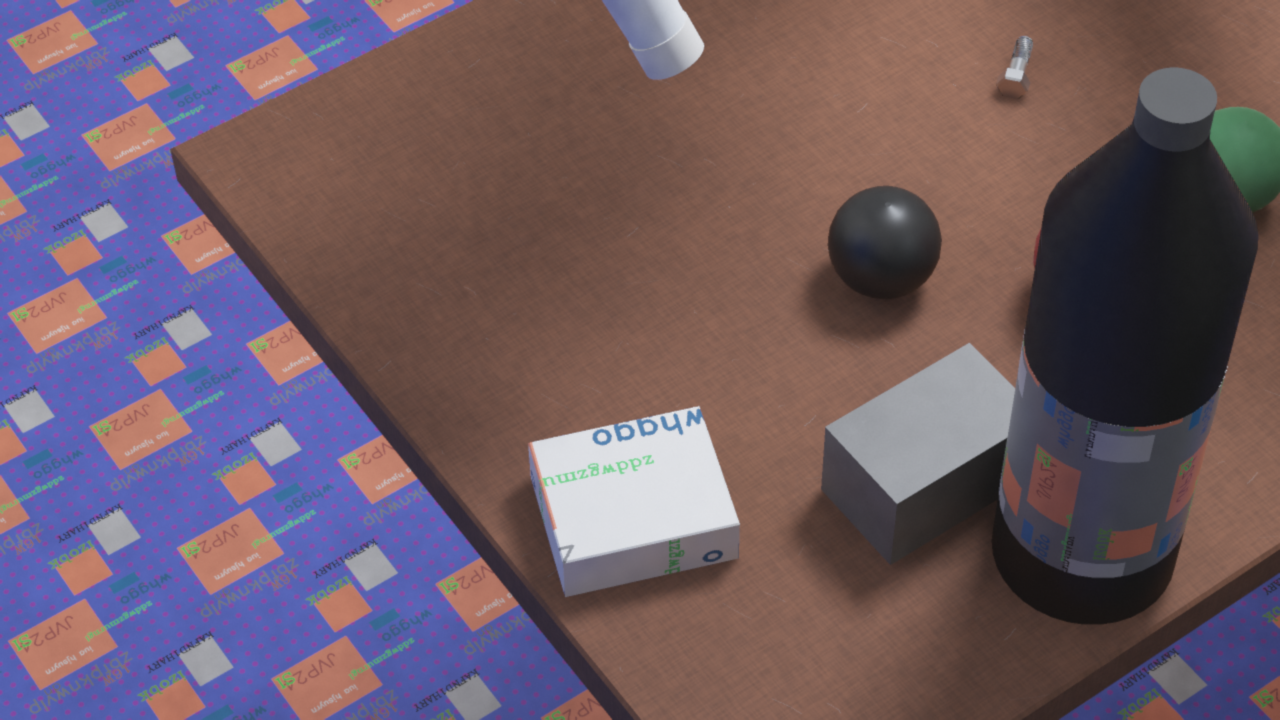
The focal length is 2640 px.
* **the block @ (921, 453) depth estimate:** 124 cm.
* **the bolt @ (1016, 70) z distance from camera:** 144 cm.
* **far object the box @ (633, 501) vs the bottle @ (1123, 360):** The box.
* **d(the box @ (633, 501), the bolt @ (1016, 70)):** 36 cm.
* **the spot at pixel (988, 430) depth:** 125 cm.
